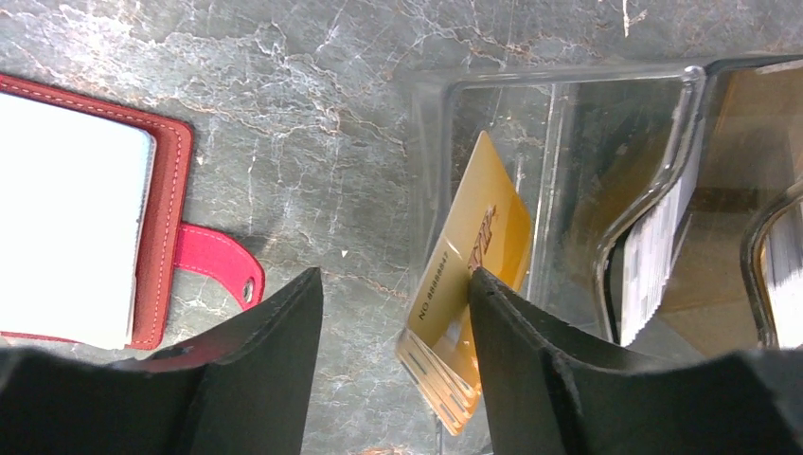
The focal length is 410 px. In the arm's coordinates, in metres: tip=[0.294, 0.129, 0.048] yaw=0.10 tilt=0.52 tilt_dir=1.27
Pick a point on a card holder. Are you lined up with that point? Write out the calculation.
Card holder: pixel (179, 245)
Spot straight below the gripper: (395, 274)
Offset right in the image: about -0.083 m
Offset up in the image: about 0.000 m
Image right, in the arm's axes = (cos(yaw), sin(yaw)) = (cos(0.10), sin(0.10)) = (0.995, 0.100)
Image up, in the arm's axes = (-sin(yaw), cos(yaw)) = (-0.100, 0.995)
Move = offset right * image right + offset up * image up = -0.083 * (0.995, 0.100) + 0.000 * (-0.100, 0.995) = (-0.083, -0.008) m
New position = tip + move = (0.294, 0.129) + (-0.083, -0.008) = (0.211, 0.121) m
Distance to move = sqrt((-0.083)^2 + (-0.008)^2) = 0.083 m
Lined up (within 0.02 m)? 0.083 >= 0.02, so no
